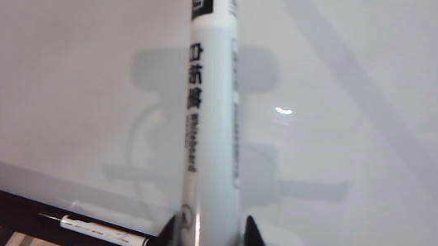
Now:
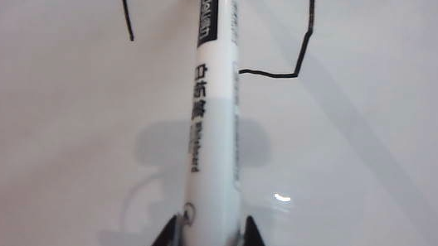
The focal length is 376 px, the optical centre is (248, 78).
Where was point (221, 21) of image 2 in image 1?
moved
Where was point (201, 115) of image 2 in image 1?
moved
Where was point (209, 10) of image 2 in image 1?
moved
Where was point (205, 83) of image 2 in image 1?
moved
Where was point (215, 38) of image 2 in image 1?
moved
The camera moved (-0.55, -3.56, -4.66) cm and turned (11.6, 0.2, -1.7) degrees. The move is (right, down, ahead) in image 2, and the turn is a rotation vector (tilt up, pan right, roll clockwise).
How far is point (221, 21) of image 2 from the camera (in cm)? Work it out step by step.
Same point in image 1: it moved, so can't triangulate
Estimated depth ≈ 13.0 cm
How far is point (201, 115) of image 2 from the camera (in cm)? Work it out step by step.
Same point in image 1: it moved, so can't triangulate
Estimated depth ≈ 10.8 cm
